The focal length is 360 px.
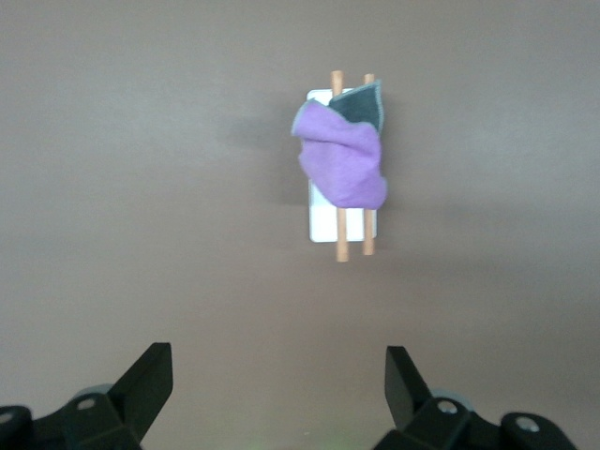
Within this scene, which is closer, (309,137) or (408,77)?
(309,137)

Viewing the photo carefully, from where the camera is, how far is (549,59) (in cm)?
55.8

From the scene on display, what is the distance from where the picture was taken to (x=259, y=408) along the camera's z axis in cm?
67.4

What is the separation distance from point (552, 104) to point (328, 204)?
1.272 feet

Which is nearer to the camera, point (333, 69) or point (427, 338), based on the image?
point (333, 69)

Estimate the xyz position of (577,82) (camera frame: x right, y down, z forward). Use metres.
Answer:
(0.428, -0.228, 0.563)

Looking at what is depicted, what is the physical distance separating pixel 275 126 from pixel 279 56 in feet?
0.35

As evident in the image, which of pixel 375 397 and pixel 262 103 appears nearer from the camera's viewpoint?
pixel 262 103

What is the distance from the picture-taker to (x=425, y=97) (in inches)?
22.46

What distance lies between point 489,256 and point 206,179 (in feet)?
1.62

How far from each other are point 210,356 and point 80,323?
240 mm

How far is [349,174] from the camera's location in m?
0.46

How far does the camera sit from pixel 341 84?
0.45 metres

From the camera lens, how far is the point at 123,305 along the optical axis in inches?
25.14

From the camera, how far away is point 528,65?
22.03 inches

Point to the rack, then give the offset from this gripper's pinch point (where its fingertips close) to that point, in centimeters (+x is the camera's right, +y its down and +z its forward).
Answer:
[322,228], offset (4.4, -6.4, 44.1)

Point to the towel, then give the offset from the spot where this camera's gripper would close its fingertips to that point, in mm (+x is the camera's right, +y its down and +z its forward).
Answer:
(345,164), offset (64, -143, 291)

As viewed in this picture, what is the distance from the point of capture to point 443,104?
572 millimetres

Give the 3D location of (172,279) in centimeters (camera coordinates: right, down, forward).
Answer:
(-22.7, 8.8, 62.9)
